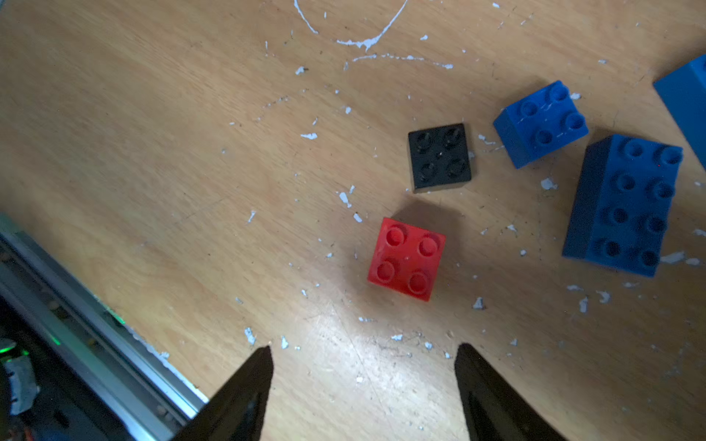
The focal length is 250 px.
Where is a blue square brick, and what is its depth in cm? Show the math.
Location: (540, 124)
Edge pixels: (526, 97), (554, 151)
Apparent size = sqrt((554 - 526)**2 + (151 - 97)**2) = 61 px
Actual size ~ 3.1 cm
Depth = focal length * actual size / apparent size = 250 * 3.1 / 61 = 12.7 cm
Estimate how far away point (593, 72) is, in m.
0.148
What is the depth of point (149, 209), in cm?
18.6
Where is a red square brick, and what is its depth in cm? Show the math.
Location: (406, 258)
Edge pixels: (375, 250), (437, 269)
Apparent size = sqrt((437 - 375)**2 + (269 - 250)**2) = 65 px
Actual size ~ 3.1 cm
Depth = focal length * actual size / apparent size = 250 * 3.1 / 65 = 11.9 cm
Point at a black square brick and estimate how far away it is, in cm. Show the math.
Location: (439, 157)
Edge pixels: (434, 127), (443, 188)
Apparent size = sqrt((443 - 434)**2 + (188 - 127)**2) = 62 px
Actual size ~ 3.3 cm
Depth = focal length * actual size / apparent size = 250 * 3.3 / 62 = 13.3 cm
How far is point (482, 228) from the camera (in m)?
0.152
